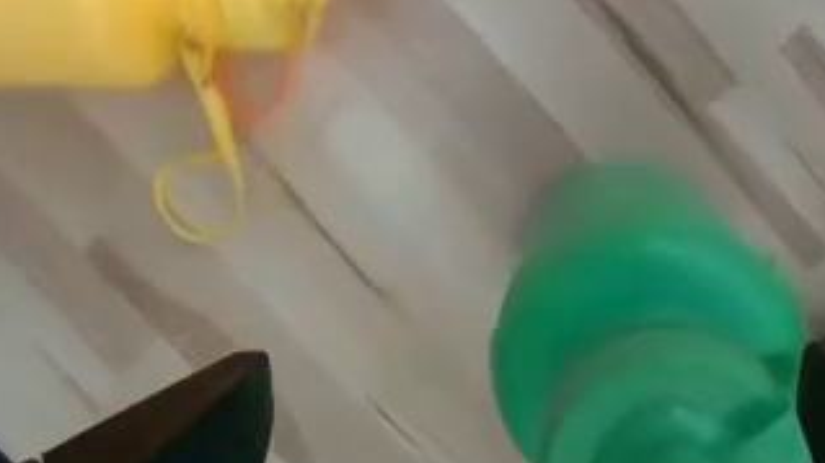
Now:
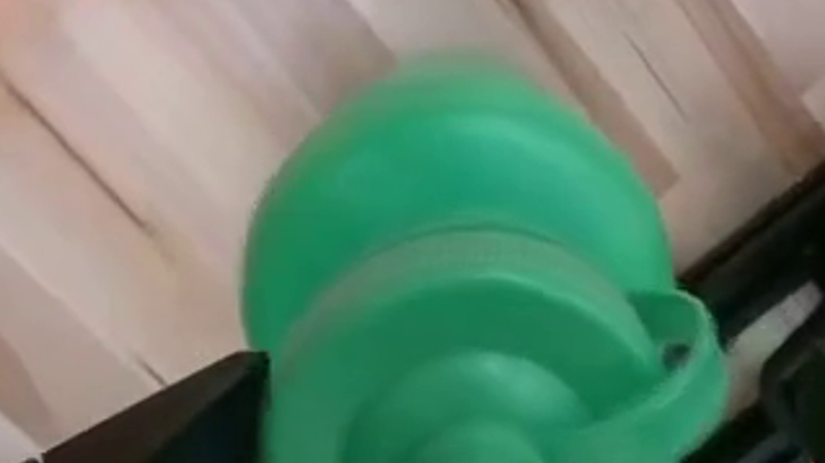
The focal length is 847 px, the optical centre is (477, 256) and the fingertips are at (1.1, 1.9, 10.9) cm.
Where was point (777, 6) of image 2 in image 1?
out of view
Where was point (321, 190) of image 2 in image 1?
[551, 293]
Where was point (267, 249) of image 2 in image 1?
[514, 336]
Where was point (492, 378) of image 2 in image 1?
[678, 420]
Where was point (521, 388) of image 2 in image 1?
[697, 424]
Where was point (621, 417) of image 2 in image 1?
[764, 434]
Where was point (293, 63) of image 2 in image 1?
[500, 160]
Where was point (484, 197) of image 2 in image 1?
[661, 297]
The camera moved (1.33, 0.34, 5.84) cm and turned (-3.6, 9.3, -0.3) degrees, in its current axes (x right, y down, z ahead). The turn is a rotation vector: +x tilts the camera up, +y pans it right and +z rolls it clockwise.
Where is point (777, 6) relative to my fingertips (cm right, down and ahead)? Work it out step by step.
Same point in image 1: out of view, so can't triangulate
Depth ≈ 25.4 cm
Right of the camera = (x - centre x) × depth / focal length = (777 - 477) × 25.4 / 847 = 9.0 cm
Down from the camera = (y - centre y) × depth / focal length = (6 - 256) × 25.4 / 847 = -7.5 cm
Offset = (right, down, depth) - fingertips = (9.0, -7.5, 25.4) - (1.1, 1.9, 10.9) = (7.9, -9.4, 14.5) cm
If I closed now, would that point be between the fingertips? no
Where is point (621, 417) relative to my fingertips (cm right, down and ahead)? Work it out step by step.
Same point in image 1: (764, 434)
Lens distortion: small
Corrected for the turn = (764, 434) rotated by (3.6, -9.3, 0.3) degrees = (614, 374)
Parallax in y = 374 - 417 = -43 px
Pixels from centre = 374 - 256 = 118 px
Depth = (focal length × move down - pixels from centre × move ahead) / parallax = (847 × 0.34 - 118 × 5.84) / (-43) = (287.98 - 689.12) / (-43) = -401.14 / (-43) = 9.3 cm
Right of the camera = (x - centre x) × depth / focal length = (621 - 477) × 9.3 / 847 = 1.6 cm
Down from the camera = (y - centre y) × depth / focal length = (417 - 256) × 9.3 / 847 = 1.8 cm
Offset = (right, down, depth) - fingertips = (1.6, 1.8, 9.3) - (1.1, 1.9, 10.9) = (0.5, -0.1, -1.6) cm
If I closed now, would that point be between the fingertips? yes
